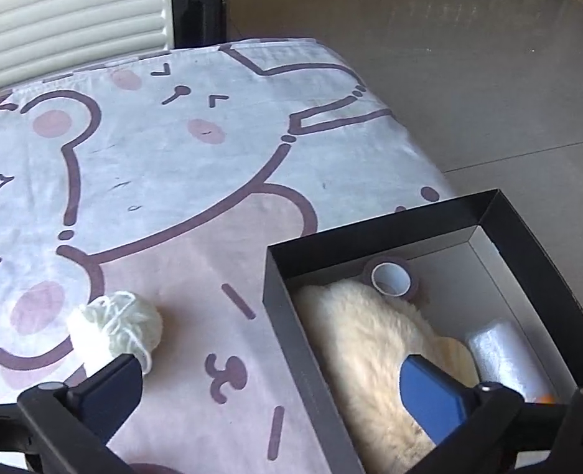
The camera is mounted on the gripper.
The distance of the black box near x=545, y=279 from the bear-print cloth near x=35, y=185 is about 46.2cm.
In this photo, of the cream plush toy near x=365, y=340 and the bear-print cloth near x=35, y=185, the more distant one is the bear-print cloth.
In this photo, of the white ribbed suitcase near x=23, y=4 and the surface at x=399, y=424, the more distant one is the white ribbed suitcase near x=23, y=4.
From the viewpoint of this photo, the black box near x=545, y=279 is 31.7cm away.
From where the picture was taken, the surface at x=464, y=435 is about 7.9cm away.
